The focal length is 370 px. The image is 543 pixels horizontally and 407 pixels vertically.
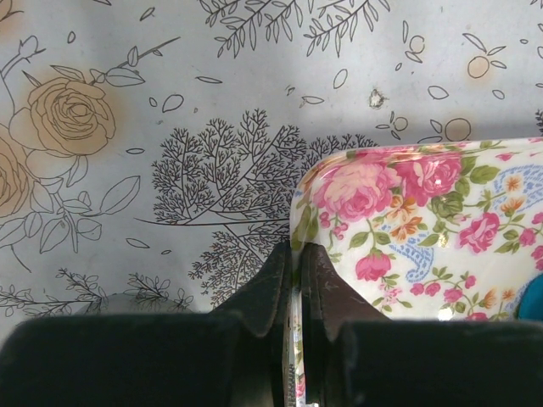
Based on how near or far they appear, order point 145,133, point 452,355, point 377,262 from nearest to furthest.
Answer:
point 452,355
point 145,133
point 377,262

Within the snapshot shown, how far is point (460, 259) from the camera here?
6.17 inches

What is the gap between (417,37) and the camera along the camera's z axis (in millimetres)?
126

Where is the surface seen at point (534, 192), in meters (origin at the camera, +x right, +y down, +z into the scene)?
(0.115, -0.005, 0.147)

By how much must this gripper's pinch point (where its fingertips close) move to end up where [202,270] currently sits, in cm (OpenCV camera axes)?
(-4.1, 0.8, 0.7)

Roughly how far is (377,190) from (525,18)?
83mm

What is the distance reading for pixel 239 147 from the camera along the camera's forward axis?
0.138 m

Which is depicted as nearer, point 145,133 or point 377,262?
point 145,133

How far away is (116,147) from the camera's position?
136 millimetres

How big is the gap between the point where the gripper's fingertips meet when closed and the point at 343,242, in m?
0.018

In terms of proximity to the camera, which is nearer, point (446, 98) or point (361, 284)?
point (446, 98)

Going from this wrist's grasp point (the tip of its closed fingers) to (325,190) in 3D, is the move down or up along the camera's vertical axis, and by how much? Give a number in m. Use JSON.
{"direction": "up", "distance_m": 0.025}

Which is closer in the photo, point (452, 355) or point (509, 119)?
point (452, 355)

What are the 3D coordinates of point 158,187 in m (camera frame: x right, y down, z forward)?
(-0.042, -0.006, 0.142)

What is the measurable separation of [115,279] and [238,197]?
0.062 meters

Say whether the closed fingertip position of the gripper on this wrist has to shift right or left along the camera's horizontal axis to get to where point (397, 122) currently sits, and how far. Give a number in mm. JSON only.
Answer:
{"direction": "right", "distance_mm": 36}

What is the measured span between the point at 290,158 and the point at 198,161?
34 mm

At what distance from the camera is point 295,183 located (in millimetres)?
144

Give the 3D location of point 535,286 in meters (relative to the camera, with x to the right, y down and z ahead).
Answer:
(0.128, 0.040, 0.163)

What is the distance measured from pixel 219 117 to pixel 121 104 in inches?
1.29

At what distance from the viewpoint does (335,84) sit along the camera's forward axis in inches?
5.15

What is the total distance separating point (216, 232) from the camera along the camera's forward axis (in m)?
0.150

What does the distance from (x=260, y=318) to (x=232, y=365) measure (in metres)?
0.037

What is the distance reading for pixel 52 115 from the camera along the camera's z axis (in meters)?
0.131

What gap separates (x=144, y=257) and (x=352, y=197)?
8.7cm

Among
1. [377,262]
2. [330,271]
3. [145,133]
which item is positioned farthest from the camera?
[377,262]

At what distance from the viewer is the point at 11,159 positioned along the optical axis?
0.135 m
